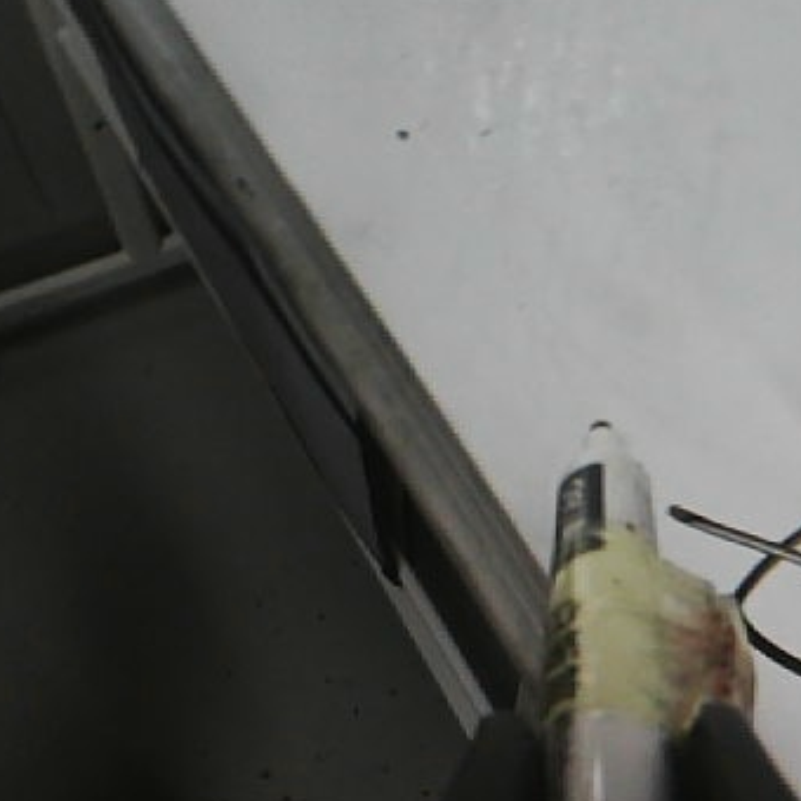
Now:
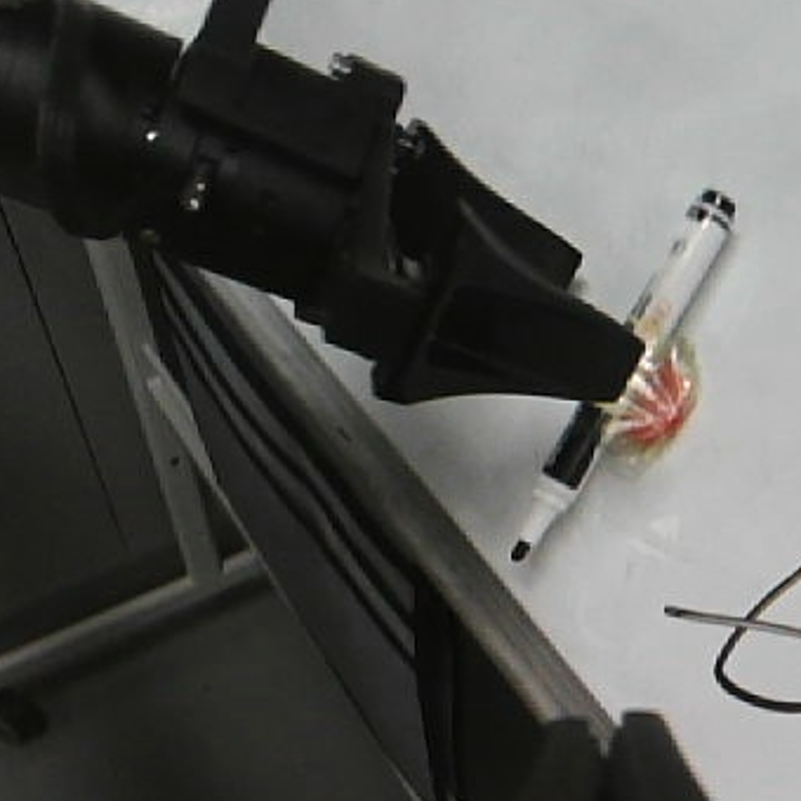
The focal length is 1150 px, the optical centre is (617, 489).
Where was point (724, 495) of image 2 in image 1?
[772, 364]
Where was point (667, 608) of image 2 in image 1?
[674, 509]
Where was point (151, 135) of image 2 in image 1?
moved
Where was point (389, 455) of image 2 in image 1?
[313, 226]
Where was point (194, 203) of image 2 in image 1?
moved
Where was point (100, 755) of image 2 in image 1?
[32, 435]
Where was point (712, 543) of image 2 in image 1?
[747, 429]
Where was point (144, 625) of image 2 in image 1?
[77, 300]
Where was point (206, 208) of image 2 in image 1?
moved
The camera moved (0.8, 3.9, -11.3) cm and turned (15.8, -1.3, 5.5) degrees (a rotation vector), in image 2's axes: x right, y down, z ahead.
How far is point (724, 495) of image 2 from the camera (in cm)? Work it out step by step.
In image 1: (772, 364)
Lens distortion: small
With the camera's turn undone = (772, 364) rotated by (-15.8, 1.3, -5.5) degrees = (802, 667)
Disparity in y = 667 - 495 = 172 px
Pixels from centre = 667 - 489 = 178 px
Depth = (focal length * move down - pixels from centre * move ahead) / disparity = (1150 * 3.9 - 178 * (-11.3)) / 172 = (4485 - (-2011.4)) / 172 = 6496.4 / 172 = 37.8 cm
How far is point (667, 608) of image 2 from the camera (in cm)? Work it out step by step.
In image 1: (674, 509)
Lens distortion: small
With the camera's turn undone = (674, 509) rotated by (-15.8, 1.3, -5.5) degrees = (721, 829)
Disparity in y = 829 - 608 = 221 px
Pixels from centre = 829 - 489 = 340 px
Depth = (focal length * move down - pixels from centre * move ahead) / disparity = (1150 * 3.9 - 340 * (-11.3)) / 221 = (4485 - (-3842)) / 221 = 8327 / 221 = 37.7 cm
